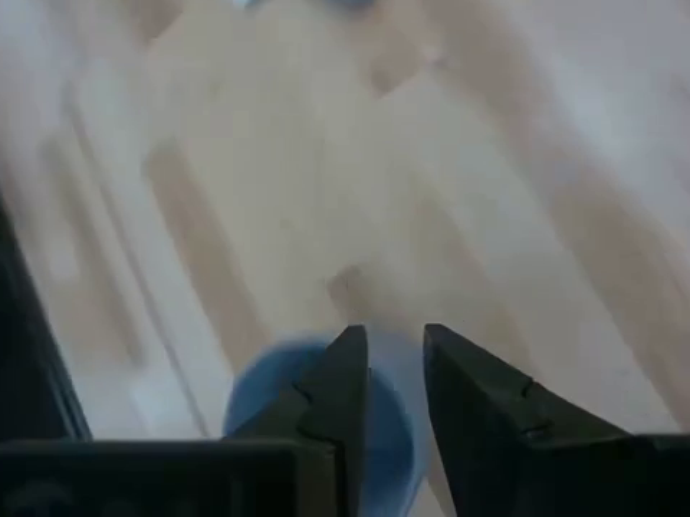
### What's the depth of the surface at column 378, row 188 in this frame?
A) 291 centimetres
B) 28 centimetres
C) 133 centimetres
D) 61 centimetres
B)

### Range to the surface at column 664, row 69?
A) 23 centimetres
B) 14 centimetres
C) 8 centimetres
A)

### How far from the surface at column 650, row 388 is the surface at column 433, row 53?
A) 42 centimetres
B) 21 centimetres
B)

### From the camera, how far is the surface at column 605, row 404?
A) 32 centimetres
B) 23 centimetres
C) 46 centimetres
B)

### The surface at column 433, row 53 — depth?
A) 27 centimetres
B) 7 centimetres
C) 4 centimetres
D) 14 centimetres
A)

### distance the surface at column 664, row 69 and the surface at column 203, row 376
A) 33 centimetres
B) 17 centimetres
A)

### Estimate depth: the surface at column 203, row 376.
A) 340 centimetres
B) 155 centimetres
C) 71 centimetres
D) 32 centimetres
D)

